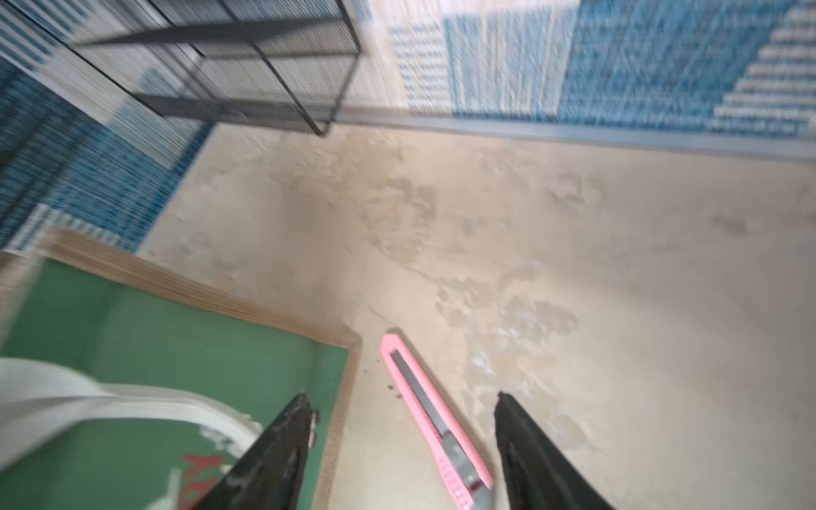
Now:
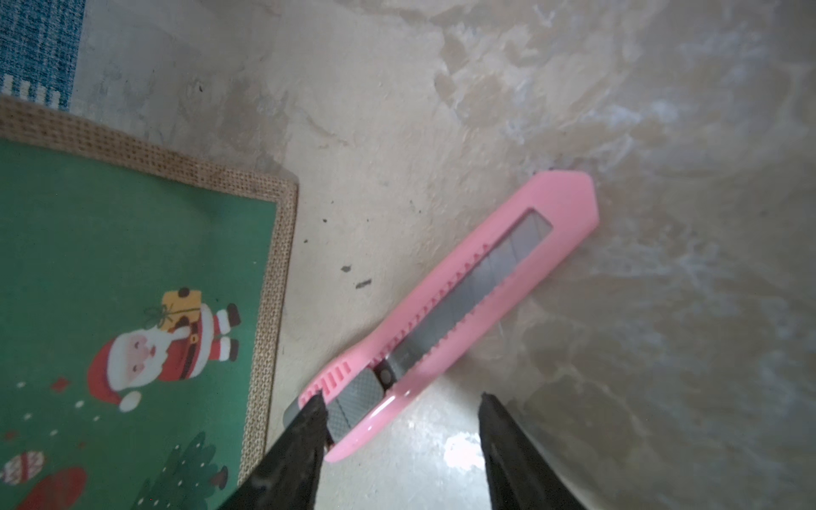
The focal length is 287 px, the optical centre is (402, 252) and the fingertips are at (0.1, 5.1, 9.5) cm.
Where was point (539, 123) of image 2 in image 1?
[476, 330]
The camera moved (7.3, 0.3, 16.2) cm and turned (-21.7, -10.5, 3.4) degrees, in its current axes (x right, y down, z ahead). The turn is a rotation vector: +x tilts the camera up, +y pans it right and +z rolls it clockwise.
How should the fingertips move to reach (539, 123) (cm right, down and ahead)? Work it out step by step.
Same point in image 1: (476, 330)
Lens distortion: small, but non-square pixels can throw off triangulation
Depth by eye ≈ 10.0 cm
Right of the camera ≈ 4.8 cm
Down from the camera ≈ -4.2 cm
From the fingertips = (right, down, depth) − fingertips = (4.8, -4.2, 10.0) − (0.1, 5.1, 9.5) = (4.7, -9.3, 0.5) cm
Is that point where the fingertips would close? no
